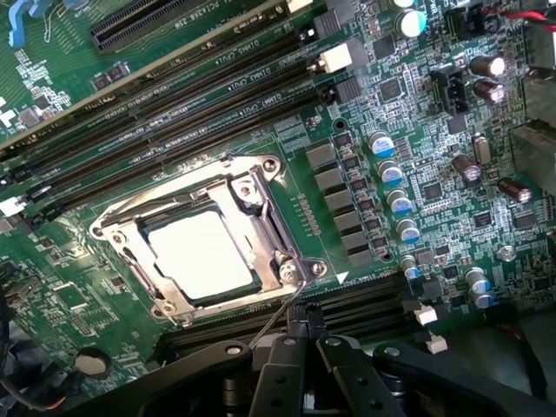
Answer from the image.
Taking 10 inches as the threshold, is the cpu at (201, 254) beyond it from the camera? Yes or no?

No.

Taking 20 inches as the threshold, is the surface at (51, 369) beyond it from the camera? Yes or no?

No.

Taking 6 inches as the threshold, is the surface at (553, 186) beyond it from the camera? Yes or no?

No.

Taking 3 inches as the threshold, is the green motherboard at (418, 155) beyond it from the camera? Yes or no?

Yes.

